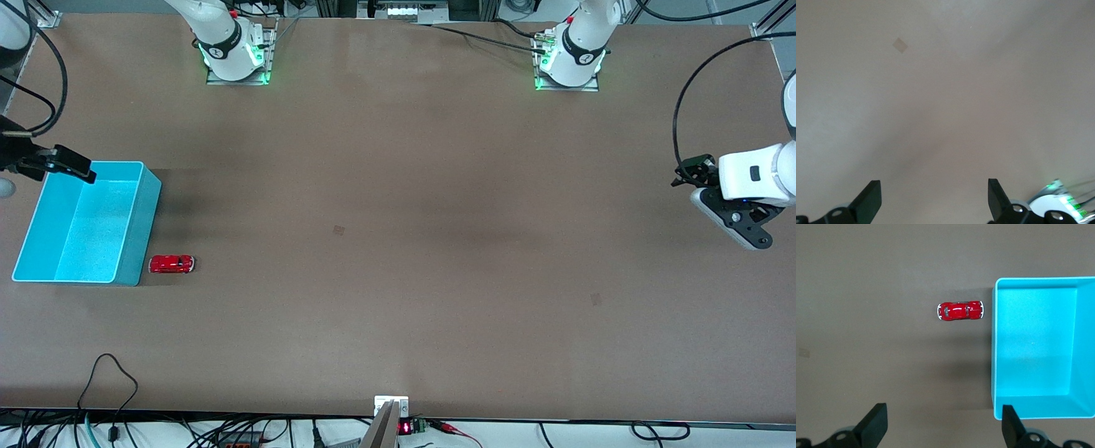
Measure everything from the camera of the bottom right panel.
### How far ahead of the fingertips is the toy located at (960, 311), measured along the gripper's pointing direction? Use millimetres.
Around 325 millimetres

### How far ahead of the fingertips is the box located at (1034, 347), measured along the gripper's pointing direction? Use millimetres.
Around 364 millimetres

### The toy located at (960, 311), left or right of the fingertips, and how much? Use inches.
0.6 inches to the right

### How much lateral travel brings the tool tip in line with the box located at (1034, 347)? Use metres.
0.217 metres to the right

